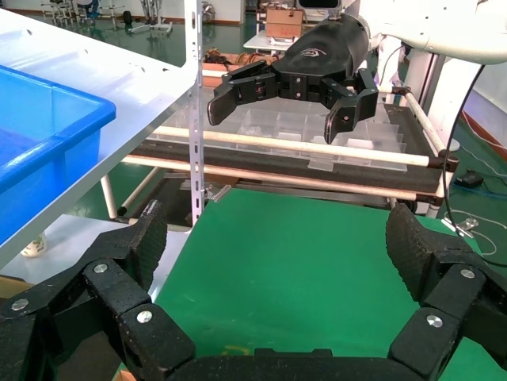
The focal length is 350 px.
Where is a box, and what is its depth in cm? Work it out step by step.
Pixel: (283, 19)
Edge pixels: (266, 23), (302, 24)
Apparent size = sqrt((302 - 266)^2 + (24 - 23)^2) = 36 px
Physical size: about 34.1 cm
Depth = focal length * physical size / apparent size = 350 * 34.1 / 36 = 331.5 cm
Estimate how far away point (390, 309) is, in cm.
56.2
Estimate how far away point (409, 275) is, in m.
0.135
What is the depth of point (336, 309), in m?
0.556
